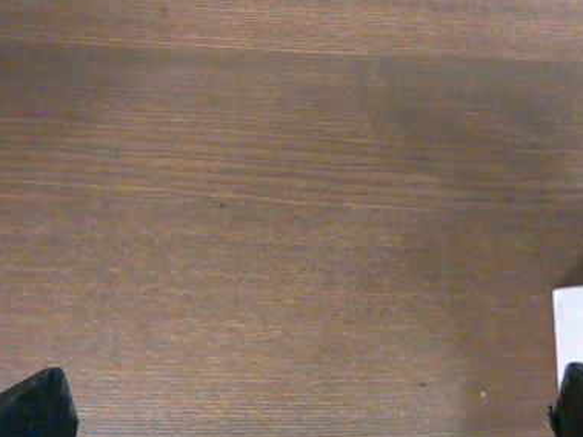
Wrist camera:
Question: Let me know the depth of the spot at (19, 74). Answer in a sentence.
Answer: Measured from the camera, the spot at (19, 74) is 34 cm away.

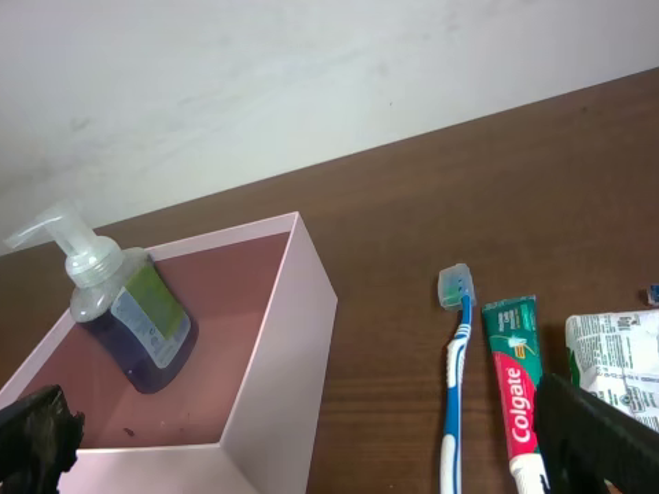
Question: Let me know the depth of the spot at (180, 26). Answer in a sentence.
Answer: Measured from the camera, the spot at (180, 26) is 55 cm away.

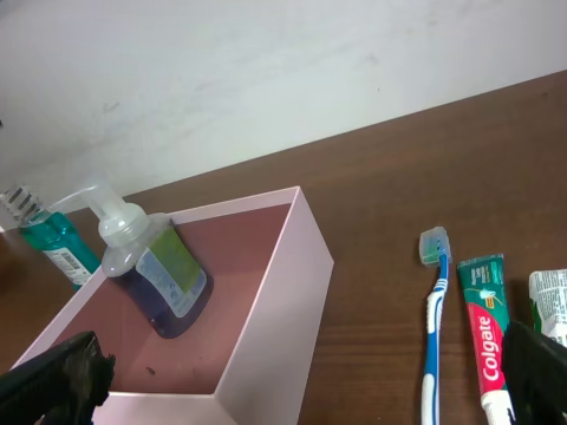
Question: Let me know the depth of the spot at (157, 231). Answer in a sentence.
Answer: Measured from the camera, the spot at (157, 231) is 36 cm away.

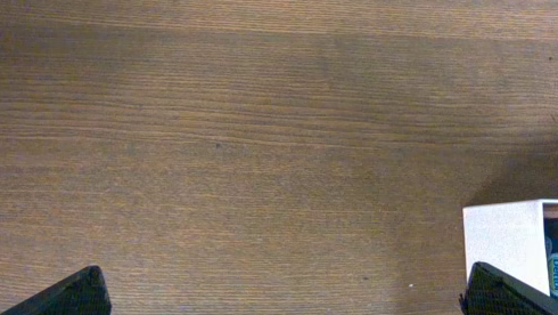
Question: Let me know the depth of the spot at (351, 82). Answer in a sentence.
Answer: Measured from the camera, the spot at (351, 82) is 32 cm away.

